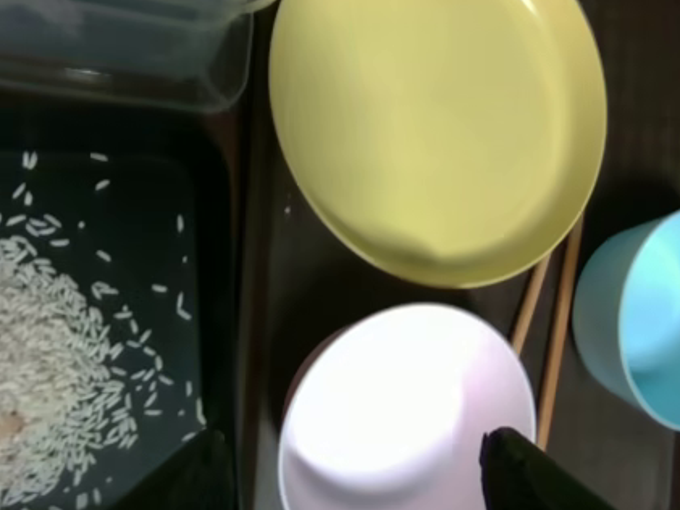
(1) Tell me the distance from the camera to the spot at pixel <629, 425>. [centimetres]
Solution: About 31.8 centimeters.
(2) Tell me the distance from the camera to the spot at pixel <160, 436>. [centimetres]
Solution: About 22.7 centimeters.
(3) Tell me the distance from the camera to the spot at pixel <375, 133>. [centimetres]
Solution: About 26.0 centimeters.
